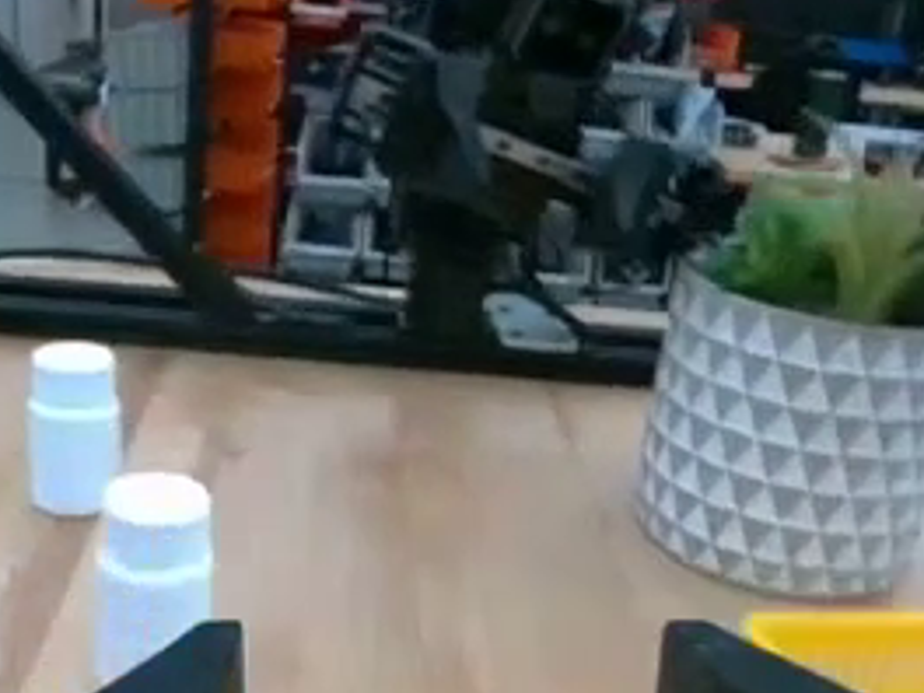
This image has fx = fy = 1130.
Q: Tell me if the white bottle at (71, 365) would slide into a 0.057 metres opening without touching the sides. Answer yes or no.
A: Yes
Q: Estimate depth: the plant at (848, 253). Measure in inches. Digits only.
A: 18.0
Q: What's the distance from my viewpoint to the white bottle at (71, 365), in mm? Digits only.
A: 489
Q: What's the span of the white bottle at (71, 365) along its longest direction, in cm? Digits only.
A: 7.7
